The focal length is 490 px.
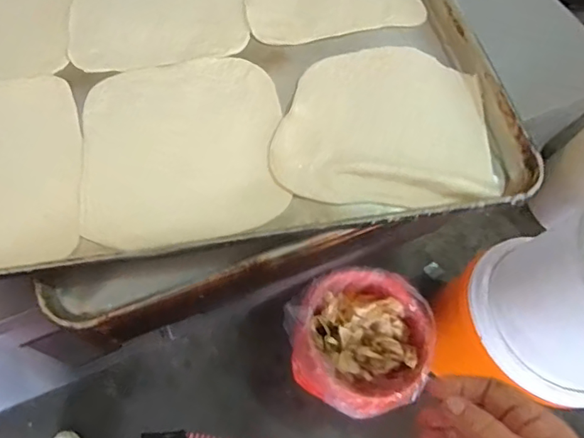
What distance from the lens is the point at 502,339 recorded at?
105.7 cm

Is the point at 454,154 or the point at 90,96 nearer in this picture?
the point at 90,96

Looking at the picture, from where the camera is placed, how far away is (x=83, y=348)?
843mm

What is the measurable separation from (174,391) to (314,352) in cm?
41.2

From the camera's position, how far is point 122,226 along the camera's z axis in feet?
1.358

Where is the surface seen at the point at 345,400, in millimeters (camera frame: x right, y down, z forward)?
(91, 345, 1053)

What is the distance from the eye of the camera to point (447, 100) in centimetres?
50.6

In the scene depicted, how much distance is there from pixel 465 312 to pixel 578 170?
0.546m

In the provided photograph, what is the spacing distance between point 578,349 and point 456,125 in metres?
0.621

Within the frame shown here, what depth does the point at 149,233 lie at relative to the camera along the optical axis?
420 mm

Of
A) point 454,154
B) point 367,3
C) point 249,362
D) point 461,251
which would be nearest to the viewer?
point 454,154

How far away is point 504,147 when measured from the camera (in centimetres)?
49.1

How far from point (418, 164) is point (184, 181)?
0.696 ft

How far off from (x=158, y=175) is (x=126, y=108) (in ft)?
0.249

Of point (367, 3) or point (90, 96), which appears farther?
point (367, 3)

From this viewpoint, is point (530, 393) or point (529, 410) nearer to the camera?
point (529, 410)

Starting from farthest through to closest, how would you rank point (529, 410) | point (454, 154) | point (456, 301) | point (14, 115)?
point (456, 301) > point (454, 154) > point (14, 115) > point (529, 410)

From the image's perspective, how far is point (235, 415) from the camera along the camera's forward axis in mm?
1301

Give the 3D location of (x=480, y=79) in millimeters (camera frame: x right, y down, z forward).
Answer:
(180, -140, 509)

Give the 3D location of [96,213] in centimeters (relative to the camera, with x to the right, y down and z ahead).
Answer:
(-17.1, -0.5, 40.7)

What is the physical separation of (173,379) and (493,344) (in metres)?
0.722

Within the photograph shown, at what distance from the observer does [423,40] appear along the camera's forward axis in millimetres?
539

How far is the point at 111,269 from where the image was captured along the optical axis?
1.396 ft
